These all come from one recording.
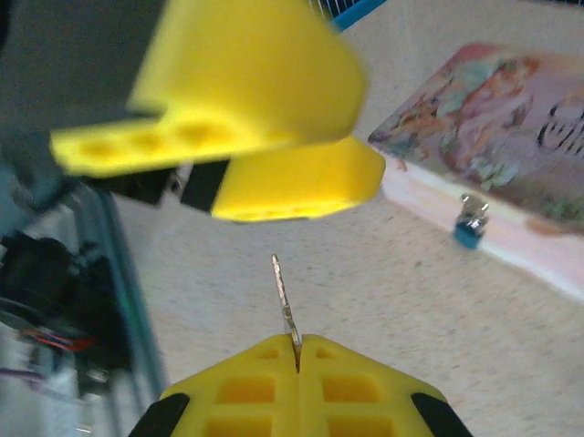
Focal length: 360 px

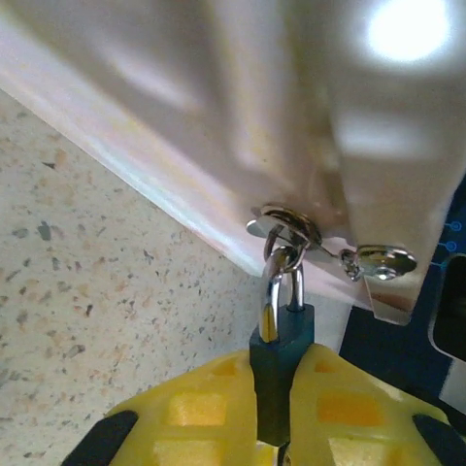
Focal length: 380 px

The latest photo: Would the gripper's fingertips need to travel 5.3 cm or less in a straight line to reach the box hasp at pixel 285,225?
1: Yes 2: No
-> 1
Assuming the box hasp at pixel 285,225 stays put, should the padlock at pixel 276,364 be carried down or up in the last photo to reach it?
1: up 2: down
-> 1
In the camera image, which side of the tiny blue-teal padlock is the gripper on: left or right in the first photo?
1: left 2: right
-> 1
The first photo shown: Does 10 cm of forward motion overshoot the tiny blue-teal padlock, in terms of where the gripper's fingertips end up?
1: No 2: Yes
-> 1
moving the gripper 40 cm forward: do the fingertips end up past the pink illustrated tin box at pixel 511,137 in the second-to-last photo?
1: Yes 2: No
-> 1
